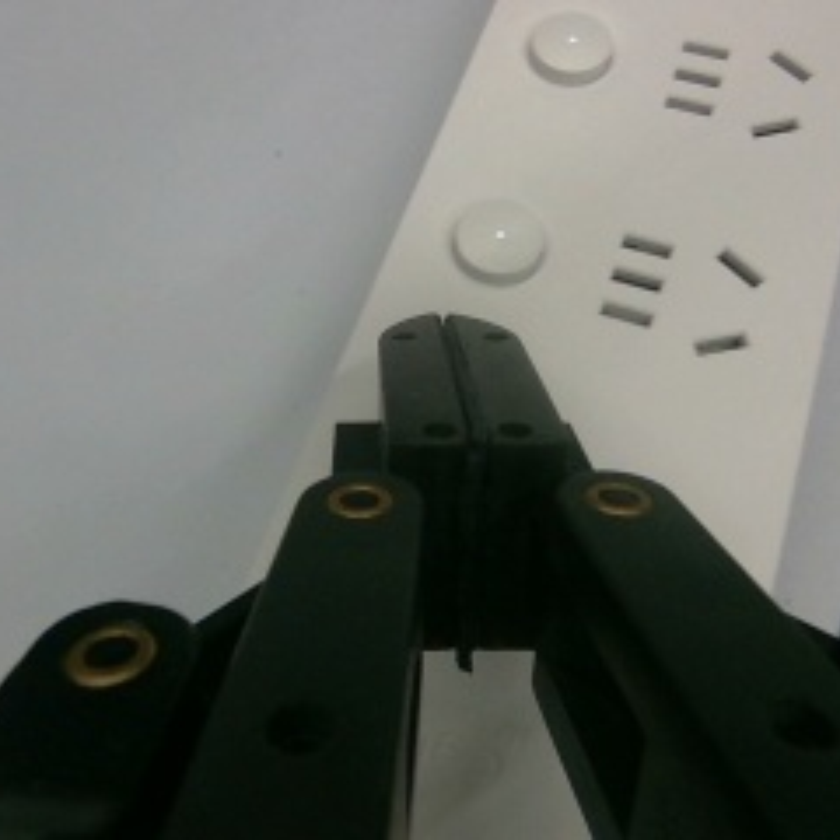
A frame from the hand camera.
[request] If you stood opposite the camera facing the lens, which side is the white power strip on, left or right?
[reply] left
[request] The arm nudges the round white button seen at [495, 239] directly toward the white power strip. In which image direction does the round white button seen at [495, 239] move, left or right?
[reply] right
